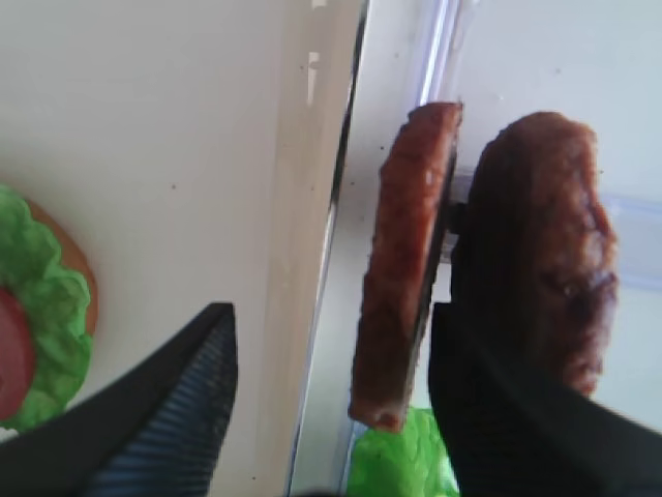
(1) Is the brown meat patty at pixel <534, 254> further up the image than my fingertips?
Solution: Yes.
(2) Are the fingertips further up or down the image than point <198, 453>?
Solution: The fingertips are further up in the image.
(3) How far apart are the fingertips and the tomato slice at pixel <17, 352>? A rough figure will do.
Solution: It's 5 inches.
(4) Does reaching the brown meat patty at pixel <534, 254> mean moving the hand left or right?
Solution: From what I can see, right.
